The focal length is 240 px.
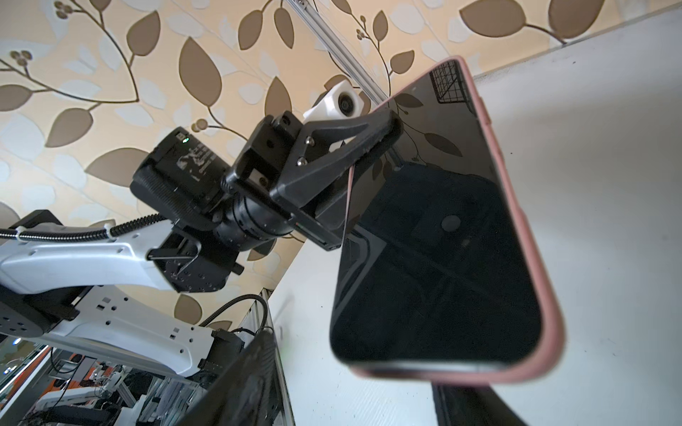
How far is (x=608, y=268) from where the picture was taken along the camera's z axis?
208 millimetres

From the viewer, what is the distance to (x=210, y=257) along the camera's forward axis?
9.05 inches

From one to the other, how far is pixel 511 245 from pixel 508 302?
15mm

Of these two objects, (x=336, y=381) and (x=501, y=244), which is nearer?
(x=501, y=244)

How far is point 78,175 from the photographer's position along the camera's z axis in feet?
1.852

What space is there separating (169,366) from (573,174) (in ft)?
2.030

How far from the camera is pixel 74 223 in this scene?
0.574 m

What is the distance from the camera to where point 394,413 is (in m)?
0.277

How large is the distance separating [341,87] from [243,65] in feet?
1.960

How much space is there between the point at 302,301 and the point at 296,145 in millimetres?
470

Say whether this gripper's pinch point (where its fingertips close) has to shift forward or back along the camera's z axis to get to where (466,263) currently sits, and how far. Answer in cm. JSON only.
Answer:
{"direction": "back", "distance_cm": 2.4}

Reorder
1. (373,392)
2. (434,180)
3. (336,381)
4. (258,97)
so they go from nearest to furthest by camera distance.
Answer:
(434,180) < (373,392) < (336,381) < (258,97)

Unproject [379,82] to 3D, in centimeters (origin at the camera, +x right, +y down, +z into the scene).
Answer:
(9.8, -39.0, 79.5)

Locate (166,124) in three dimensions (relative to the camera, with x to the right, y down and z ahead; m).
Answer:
(-0.478, -0.202, 0.620)

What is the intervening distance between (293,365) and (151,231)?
0.352 metres

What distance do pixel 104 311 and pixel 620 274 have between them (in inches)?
23.59

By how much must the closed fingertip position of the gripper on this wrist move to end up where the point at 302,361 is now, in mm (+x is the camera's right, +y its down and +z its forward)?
(-89, 223, 355)

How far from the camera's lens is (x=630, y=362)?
0.567 ft

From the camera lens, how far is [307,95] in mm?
763

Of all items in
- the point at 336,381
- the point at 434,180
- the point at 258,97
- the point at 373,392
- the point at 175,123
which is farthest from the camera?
the point at 258,97

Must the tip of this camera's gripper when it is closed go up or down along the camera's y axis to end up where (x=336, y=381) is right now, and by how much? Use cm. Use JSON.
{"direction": "down", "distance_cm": 19.9}

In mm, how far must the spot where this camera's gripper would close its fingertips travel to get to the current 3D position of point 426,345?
39

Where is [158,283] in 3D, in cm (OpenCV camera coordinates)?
(-19.9, 7.4, 24.7)

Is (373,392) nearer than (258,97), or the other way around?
(373,392)

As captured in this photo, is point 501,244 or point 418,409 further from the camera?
point 418,409

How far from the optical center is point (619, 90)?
281 millimetres

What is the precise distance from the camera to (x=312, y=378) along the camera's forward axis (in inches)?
15.96
